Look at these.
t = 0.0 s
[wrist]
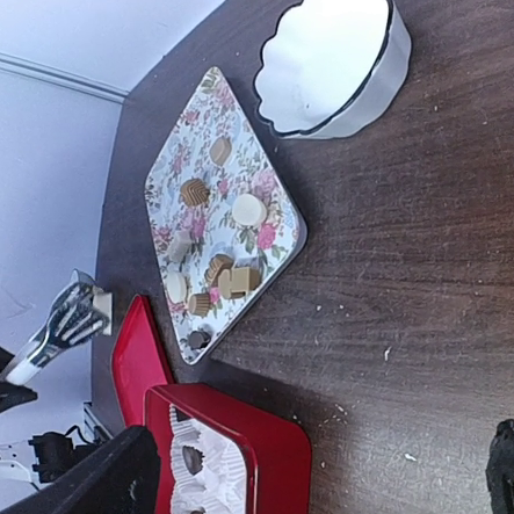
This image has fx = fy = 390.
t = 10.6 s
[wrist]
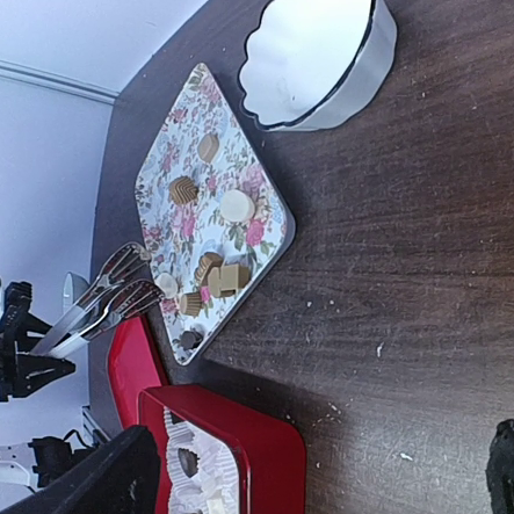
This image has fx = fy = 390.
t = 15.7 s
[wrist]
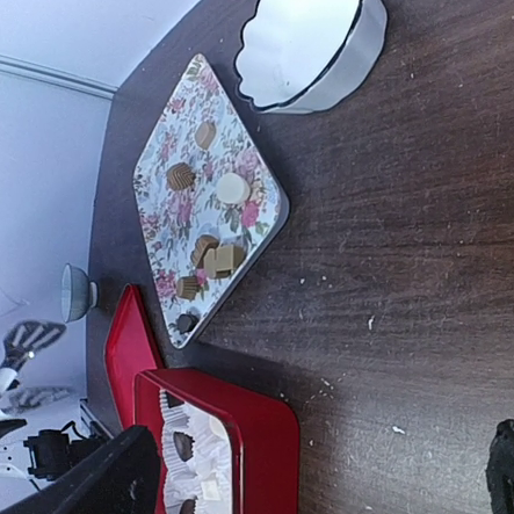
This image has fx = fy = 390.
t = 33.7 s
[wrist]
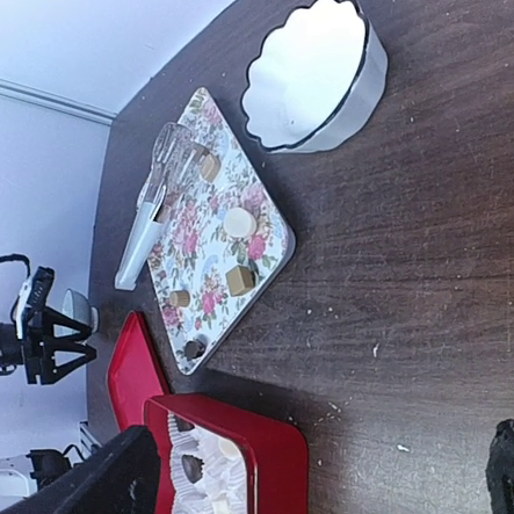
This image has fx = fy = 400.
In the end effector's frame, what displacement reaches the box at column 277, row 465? left by 1.2 inches, down by 6.5 inches and forward by 4.2 inches
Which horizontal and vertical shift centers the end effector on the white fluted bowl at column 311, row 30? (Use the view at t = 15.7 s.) left by 0.3 inches and up by 5.1 inches
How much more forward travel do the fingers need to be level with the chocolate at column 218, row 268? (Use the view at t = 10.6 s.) 9.1 inches
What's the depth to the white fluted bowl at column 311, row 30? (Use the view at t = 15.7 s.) 11.9 inches
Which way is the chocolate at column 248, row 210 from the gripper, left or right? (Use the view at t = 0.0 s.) left
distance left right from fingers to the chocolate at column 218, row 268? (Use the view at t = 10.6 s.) left by 3.4 inches
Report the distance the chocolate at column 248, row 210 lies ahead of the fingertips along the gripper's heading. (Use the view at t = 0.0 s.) 10.1 inches
